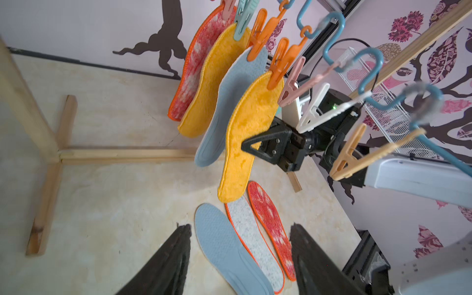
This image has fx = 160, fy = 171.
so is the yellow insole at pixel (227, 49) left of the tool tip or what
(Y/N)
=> Y.
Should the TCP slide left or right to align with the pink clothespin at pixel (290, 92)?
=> Right.
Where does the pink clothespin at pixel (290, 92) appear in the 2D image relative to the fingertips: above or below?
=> Above.
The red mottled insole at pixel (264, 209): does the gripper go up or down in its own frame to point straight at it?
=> Down.
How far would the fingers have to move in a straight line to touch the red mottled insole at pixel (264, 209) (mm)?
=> 404 mm.
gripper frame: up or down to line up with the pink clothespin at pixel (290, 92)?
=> Up.
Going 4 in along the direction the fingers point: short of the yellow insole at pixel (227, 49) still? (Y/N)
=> Y.
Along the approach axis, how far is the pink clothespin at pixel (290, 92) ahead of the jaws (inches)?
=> 6.8 in.
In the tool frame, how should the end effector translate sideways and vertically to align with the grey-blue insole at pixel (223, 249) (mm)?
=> Left: 30 mm; down: 266 mm.
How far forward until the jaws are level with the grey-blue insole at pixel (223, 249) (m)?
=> 0.156 m.
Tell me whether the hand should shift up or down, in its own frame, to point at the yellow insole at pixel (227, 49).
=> Up.
